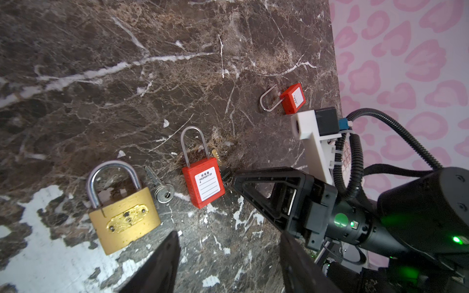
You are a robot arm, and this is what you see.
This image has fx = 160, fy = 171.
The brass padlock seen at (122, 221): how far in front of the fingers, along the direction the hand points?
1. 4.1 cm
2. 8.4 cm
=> 1
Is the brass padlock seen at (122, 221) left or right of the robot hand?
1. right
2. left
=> 2
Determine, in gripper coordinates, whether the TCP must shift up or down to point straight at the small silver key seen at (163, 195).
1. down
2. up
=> 1
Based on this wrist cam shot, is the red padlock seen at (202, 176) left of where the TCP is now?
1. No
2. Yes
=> 2
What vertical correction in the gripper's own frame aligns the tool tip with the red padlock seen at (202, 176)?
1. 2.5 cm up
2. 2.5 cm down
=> 2
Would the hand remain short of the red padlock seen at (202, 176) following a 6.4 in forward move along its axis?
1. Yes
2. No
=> 2
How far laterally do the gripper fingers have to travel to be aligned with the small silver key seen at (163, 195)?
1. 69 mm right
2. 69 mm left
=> 2
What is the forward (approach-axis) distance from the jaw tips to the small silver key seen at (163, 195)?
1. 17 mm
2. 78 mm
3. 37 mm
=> 2
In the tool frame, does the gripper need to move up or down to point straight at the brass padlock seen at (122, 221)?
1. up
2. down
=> 2
